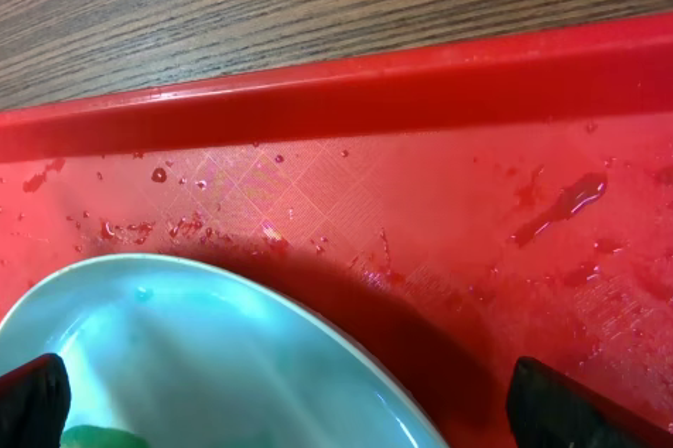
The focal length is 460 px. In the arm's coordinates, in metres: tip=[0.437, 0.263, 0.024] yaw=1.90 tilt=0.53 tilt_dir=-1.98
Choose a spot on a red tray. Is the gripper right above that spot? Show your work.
Red tray: at (379, 170)
Spot straight below the gripper: (325, 339)
Error right in the picture ≈ 0.012 m
Error up in the picture ≈ 0.044 m
Picture right, in the arm's axes = (cos(yaw), sin(yaw)) = (cos(1.90), sin(1.90)) = (-0.323, 0.946)
Picture up, in the arm's axes = (-sin(yaw), cos(yaw)) = (-0.946, -0.323)
Move = error right · picture right + error up · picture up = 0.012 · (-0.323, 0.946) + 0.044 · (-0.946, -0.323) = (-0.045, -0.003) m
New position = tip + move = (0.437, 0.263) + (-0.045, -0.003) = (0.392, 0.260) m
Distance to move = √((-0.045)² + (-0.003)²) = 0.045 m
Lined up (within 0.02 m)? 0.045 ≥ 0.02, so no
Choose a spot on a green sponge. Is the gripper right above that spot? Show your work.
Green sponge: at (105, 444)
Spot straight below the gripper: (325, 339)
Error right in the picture ≈ -0.074 m
Error up in the picture ≈ -0.046 m
Picture right, in the arm's axes = (cos(yaw), sin(yaw)) = (cos(1.90), sin(1.90)) = (-0.323, 0.946)
Picture up, in the arm's axes = (-sin(yaw), cos(yaw)) = (-0.946, -0.323)
Move = error right · picture right + error up · picture up = -0.074 · (-0.323, 0.946) + (-0.046) · (-0.946, -0.323) = (0.067, -0.055) m
New position = tip + move = (0.437, 0.263) + (0.067, -0.055) = (0.504, 0.208) m
Distance to move = √(0.067² + (-0.055)²) = 0.087 m
Lined up (within 0.02 m)? 0.087 ≥ 0.02, so no
